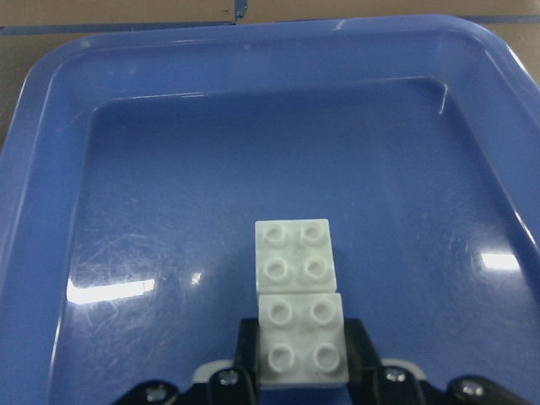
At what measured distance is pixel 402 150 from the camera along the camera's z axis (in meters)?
0.219

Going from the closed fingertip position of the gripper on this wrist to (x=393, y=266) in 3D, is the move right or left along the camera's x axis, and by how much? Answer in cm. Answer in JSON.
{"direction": "right", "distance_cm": 4.4}

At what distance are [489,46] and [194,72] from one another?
0.171 m

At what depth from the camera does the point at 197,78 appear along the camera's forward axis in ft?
0.770

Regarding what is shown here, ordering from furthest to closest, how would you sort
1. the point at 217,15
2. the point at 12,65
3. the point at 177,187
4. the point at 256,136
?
the point at 217,15, the point at 12,65, the point at 256,136, the point at 177,187

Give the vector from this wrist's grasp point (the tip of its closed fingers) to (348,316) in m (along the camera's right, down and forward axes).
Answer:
(0.021, -0.009, 0.008)

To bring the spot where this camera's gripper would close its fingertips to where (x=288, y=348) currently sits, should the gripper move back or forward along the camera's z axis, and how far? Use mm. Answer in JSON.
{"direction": "back", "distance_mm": 22}

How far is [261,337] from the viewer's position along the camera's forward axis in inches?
5.61

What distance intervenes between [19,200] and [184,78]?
114mm

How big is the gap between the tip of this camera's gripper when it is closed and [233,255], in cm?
5.0

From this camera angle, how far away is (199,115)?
231 millimetres

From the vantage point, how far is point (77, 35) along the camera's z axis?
27.3 centimetres

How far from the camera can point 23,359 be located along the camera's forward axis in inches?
5.77

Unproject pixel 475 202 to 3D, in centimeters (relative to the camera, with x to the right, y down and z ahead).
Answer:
(10.4, 0.0, 20.1)

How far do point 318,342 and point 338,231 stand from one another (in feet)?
0.208

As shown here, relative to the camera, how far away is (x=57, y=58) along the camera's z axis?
0.211 metres

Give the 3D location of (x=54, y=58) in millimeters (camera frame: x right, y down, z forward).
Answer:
(-117, -78, 211)

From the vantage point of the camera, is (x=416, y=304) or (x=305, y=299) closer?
(x=305, y=299)

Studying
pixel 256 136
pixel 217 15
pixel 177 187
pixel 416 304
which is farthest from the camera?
pixel 217 15

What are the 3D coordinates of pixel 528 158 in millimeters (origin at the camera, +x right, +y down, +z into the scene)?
(127, -22, 194)

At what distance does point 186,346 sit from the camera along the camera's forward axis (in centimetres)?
16.0

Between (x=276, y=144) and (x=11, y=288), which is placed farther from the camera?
(x=276, y=144)

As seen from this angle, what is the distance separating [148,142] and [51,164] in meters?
0.051

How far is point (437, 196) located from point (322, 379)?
0.116 metres

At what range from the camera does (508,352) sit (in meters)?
0.161

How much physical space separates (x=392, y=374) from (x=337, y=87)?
0.181 meters

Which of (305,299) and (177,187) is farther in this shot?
(177,187)
